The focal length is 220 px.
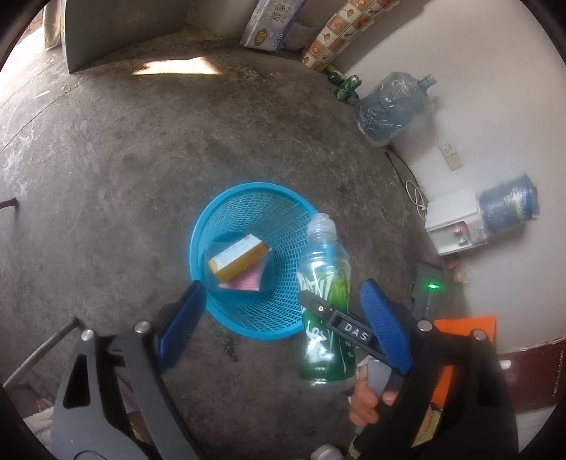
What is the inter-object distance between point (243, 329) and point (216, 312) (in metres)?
0.04

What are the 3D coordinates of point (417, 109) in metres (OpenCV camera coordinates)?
(0.608, -0.527, 0.754)

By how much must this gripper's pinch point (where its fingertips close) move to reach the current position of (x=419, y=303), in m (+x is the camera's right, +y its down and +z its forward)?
(0.117, 0.034, 0.023)

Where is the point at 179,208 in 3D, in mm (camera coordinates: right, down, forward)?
(-243, -38, 462)

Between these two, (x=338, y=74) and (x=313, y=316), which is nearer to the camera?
(x=313, y=316)

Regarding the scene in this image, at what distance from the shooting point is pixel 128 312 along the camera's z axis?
0.34 m

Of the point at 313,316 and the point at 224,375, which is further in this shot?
the point at 224,375

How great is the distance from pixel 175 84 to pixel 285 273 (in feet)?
2.20

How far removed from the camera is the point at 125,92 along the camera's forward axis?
17.32 inches

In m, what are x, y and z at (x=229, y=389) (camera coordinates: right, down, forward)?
(-0.130, 0.388, 0.394)

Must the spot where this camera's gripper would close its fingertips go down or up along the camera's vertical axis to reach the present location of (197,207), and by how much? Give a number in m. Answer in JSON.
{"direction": "up", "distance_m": 0.077}

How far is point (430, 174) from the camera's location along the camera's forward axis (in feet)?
3.54

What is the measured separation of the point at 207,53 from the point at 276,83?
325mm

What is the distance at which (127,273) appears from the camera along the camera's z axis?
14.36 inches

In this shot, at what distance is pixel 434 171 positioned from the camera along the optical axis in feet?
3.45

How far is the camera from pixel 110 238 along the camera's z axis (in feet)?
1.18

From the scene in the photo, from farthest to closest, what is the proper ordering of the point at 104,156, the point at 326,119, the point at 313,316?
the point at 326,119 > the point at 104,156 > the point at 313,316

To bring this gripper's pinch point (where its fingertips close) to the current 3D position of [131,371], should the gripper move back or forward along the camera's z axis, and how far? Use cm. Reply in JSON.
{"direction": "back", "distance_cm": 8.4}

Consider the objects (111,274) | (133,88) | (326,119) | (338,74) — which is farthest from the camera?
(338,74)

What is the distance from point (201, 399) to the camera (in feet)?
1.16

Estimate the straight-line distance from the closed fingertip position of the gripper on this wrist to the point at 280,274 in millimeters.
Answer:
356

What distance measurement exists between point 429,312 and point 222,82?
83.0 cm

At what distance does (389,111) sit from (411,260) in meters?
0.71

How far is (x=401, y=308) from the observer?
0.298 feet

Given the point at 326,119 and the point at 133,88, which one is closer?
the point at 133,88

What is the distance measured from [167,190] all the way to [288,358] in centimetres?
51.5

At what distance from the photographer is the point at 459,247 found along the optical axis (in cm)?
97.2
